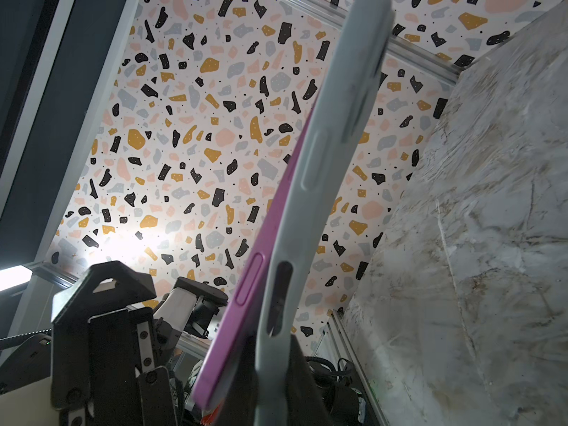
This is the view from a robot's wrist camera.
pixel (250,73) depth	28.8 in
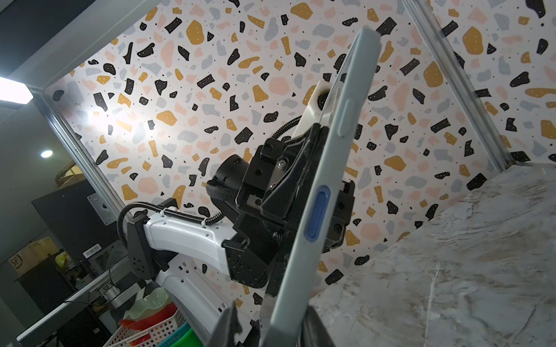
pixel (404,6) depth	28.8 in
